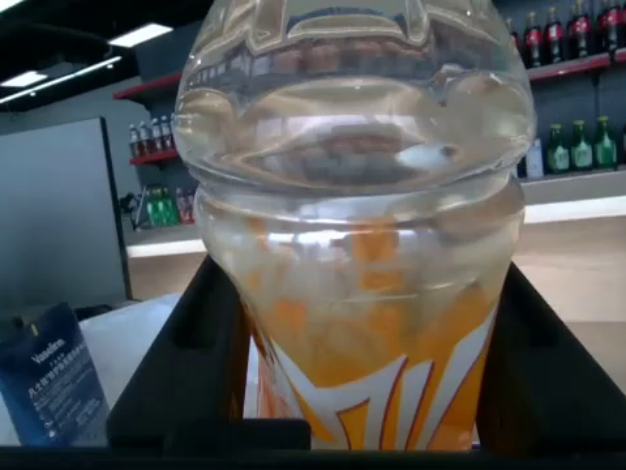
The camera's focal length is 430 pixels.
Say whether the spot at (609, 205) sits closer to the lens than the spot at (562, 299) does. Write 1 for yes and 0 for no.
1

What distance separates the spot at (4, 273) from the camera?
approximately 70.7 cm

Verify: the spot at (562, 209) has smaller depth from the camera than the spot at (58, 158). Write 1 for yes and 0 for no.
1

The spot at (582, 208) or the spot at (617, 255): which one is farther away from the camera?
the spot at (617, 255)

